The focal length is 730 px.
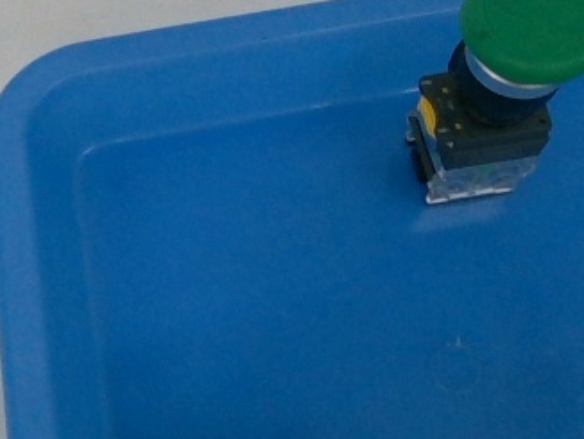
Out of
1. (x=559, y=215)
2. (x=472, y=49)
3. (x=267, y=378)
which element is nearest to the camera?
(x=472, y=49)

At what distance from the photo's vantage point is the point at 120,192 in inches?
9.73

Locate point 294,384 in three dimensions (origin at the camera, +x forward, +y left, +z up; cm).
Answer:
(22.0, -0.1, -5.1)

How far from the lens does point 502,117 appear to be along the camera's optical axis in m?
0.212

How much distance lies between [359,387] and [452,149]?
76mm

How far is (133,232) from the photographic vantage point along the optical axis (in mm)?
240

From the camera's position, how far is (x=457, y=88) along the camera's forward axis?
0.214 meters

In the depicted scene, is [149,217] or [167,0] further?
[167,0]

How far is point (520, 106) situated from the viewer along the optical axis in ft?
0.677

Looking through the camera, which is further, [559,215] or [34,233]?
[559,215]

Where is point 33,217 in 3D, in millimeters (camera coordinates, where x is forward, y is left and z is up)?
(214, 79, 0)

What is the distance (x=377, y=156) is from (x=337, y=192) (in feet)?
0.066

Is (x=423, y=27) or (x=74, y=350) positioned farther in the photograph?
(x=423, y=27)

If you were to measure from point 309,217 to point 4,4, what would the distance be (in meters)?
0.155

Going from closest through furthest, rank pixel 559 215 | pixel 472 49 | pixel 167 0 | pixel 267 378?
pixel 472 49 < pixel 267 378 < pixel 559 215 < pixel 167 0

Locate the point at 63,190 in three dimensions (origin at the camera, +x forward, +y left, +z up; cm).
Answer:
(24.3, 7.8, 1.0)

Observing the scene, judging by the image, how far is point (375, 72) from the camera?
0.870ft

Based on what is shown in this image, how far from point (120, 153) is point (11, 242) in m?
0.062

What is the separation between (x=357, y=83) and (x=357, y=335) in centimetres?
9.3

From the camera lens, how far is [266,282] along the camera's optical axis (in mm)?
235

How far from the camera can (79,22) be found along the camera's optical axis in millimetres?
286

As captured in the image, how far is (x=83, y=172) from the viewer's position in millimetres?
250

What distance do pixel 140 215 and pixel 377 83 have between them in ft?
0.319
